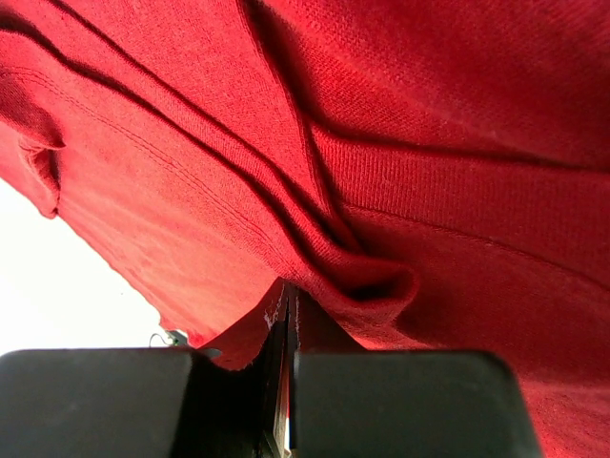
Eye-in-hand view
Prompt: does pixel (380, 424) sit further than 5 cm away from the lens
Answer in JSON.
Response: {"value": false}

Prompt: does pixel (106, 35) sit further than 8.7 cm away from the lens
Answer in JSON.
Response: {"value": true}

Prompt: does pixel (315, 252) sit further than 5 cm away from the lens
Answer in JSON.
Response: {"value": true}

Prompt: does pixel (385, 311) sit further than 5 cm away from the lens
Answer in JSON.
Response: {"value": true}

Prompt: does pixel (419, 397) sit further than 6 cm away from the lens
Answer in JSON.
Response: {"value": false}

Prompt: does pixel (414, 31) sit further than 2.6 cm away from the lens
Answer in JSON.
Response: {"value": true}

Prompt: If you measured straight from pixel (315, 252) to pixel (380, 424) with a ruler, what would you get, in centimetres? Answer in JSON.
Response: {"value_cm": 8.4}

